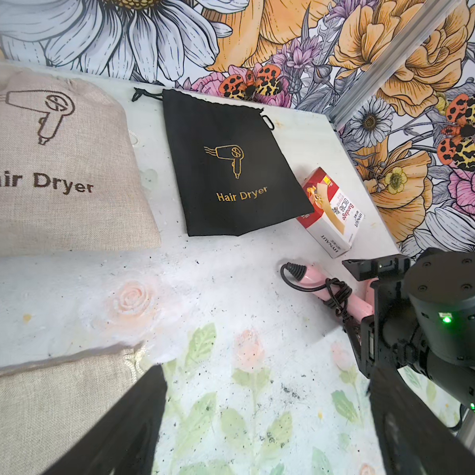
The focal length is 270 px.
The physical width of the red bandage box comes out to 5 in.
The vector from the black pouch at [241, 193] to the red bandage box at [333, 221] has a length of 7 in.
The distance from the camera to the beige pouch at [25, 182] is 9 in.
